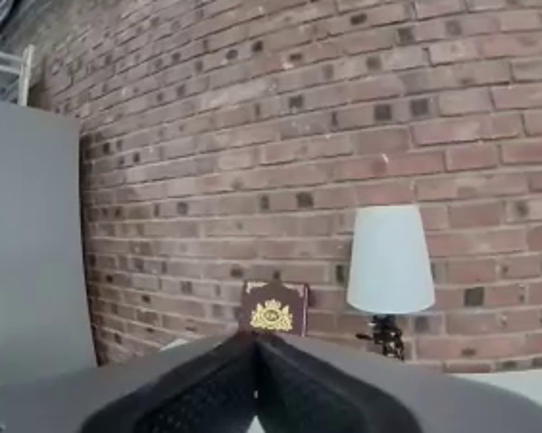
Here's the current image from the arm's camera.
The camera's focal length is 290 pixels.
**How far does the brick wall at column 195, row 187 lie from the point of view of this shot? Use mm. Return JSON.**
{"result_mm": 795}

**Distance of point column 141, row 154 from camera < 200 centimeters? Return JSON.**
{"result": true}

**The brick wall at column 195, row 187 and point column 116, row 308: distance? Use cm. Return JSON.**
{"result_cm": 57.9}

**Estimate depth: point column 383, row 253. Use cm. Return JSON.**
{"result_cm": 47.4}

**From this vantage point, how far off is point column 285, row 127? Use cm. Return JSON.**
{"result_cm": 68.2}

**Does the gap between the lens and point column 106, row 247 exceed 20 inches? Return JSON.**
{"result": true}

